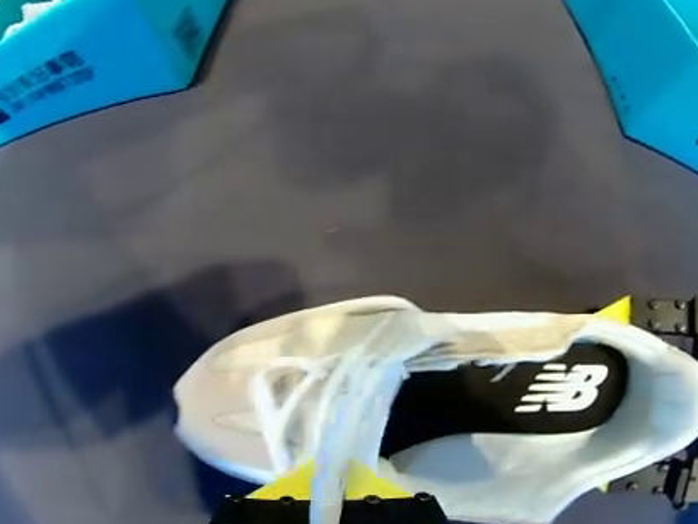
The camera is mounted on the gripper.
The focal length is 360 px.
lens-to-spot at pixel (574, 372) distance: 0.175 m
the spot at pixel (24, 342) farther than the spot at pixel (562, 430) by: 0.055 m
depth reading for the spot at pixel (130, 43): 0.209 m
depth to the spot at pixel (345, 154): 0.256 m
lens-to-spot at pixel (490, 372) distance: 0.182 m
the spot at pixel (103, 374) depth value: 0.220 m
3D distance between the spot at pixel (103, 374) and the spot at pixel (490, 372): 0.271 m
